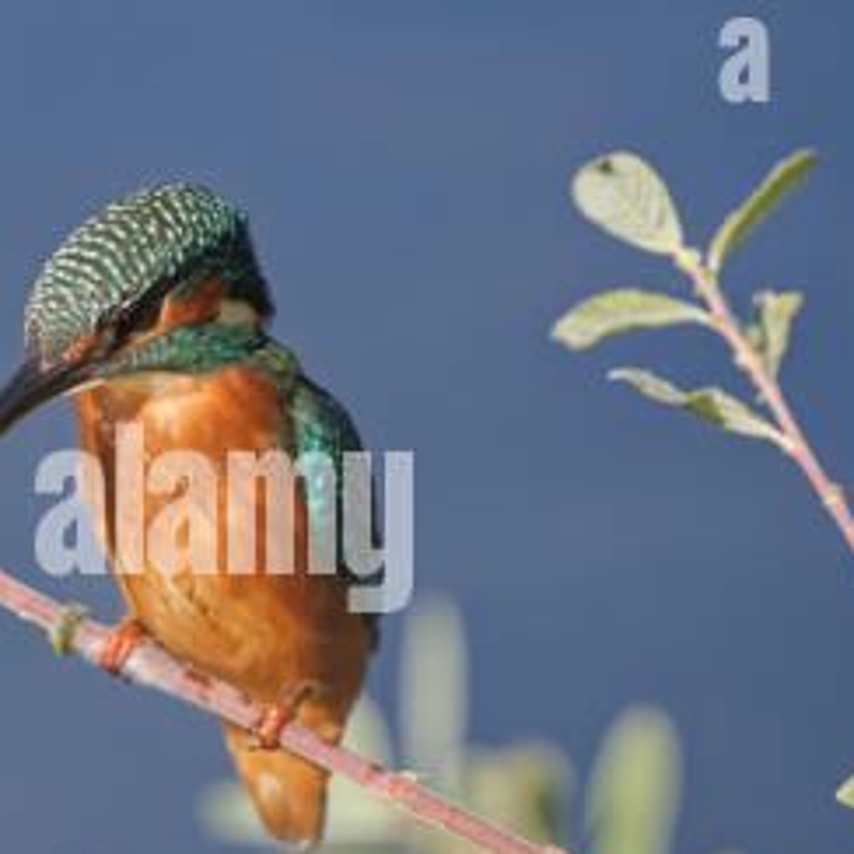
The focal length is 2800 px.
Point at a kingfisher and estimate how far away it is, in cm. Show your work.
Pixel: (215, 400)
Endpoints: (110, 204), (320, 834)
Apparent span = √((320 − 110)² + (834 − 204)²) = 664 px
Physical span ≈ 12.7 cm
Depth = focal length × physical span ÷ apparent span = 2800 × 12.7 ÷ 664 = 53.6 cm
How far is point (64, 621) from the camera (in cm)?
33.4
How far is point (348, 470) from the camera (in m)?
0.552
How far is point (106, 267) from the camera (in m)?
0.470
